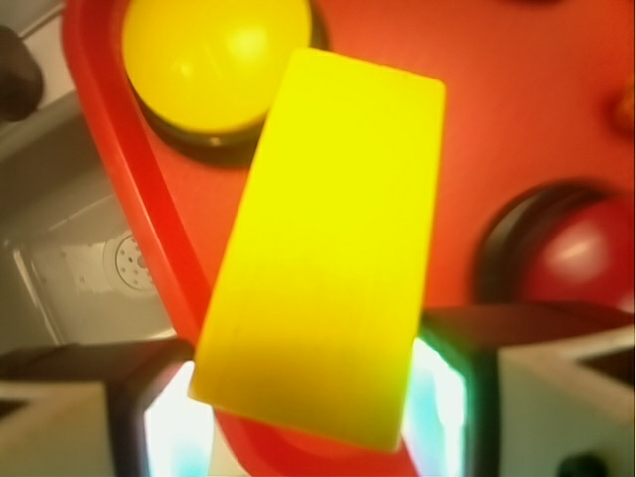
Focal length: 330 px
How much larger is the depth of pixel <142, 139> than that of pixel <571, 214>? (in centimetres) 3.7
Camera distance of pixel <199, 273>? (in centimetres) 16.2
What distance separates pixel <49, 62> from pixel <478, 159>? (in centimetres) 23.6
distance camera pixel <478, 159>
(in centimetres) 15.3
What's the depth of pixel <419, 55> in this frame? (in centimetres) 15.1
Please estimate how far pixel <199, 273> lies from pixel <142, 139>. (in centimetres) 7.1
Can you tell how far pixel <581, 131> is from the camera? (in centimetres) 14.9
